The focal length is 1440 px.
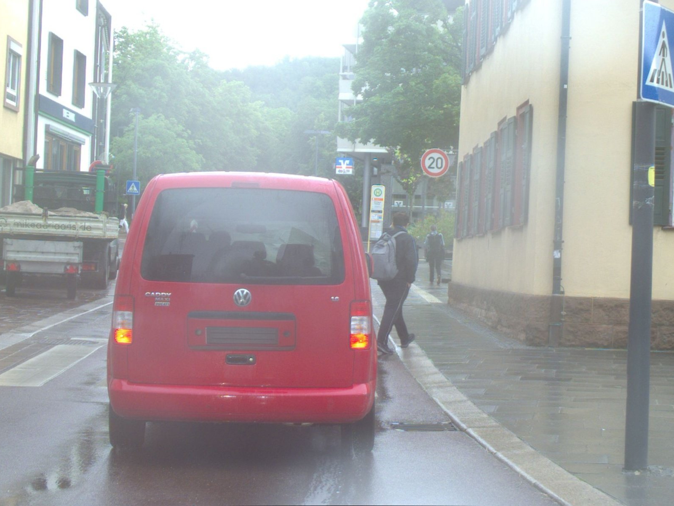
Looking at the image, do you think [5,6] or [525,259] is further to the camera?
[5,6]

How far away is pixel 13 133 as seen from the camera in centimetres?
3929

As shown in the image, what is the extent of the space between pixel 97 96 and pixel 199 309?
41526 mm

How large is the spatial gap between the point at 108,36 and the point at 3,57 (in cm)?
1266

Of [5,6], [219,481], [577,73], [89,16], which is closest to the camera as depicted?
[219,481]

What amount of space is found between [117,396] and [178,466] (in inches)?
22.8

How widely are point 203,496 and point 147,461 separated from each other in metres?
0.59

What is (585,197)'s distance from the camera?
18.0 metres

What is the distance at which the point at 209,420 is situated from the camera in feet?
27.8

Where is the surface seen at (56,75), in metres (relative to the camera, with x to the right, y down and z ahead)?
(-8.40, -5.28, 43.29)

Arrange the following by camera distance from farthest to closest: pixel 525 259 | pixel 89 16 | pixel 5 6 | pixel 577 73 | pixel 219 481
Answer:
pixel 89 16 → pixel 5 6 → pixel 525 259 → pixel 577 73 → pixel 219 481

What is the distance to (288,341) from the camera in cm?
859

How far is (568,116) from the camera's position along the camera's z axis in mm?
18015

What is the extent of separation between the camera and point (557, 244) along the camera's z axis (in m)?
18.0

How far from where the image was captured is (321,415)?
849cm

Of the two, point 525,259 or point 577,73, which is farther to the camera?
point 525,259

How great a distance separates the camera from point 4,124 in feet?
125

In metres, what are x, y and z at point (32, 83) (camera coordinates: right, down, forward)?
(-8.68, -4.78, 41.13)

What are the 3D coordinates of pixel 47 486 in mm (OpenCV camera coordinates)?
(-1650, 1323, 8241)

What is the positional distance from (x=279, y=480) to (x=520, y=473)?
59.5 inches

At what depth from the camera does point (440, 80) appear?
35.0 m

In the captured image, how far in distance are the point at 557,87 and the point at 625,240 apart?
2.08 m

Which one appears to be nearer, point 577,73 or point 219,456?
point 219,456
